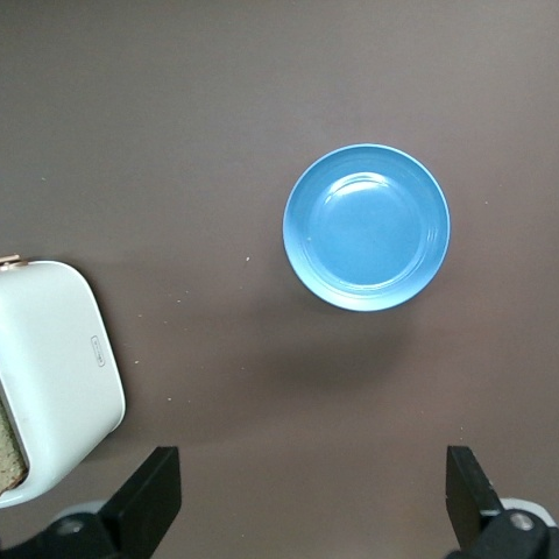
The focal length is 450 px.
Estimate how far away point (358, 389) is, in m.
0.601
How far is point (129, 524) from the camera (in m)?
0.115
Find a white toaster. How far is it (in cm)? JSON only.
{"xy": [50, 372], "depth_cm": 44.6}
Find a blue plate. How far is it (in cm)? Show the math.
Location: (367, 226)
Opposite edges: (283, 228), (450, 228)
Span in pixels = 450 − 283 = 167 px
True span ≈ 19.8 cm
Depth = focal length × true span / span in pixels = 450 × 19.8 / 167 = 53.4 cm
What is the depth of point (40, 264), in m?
0.523
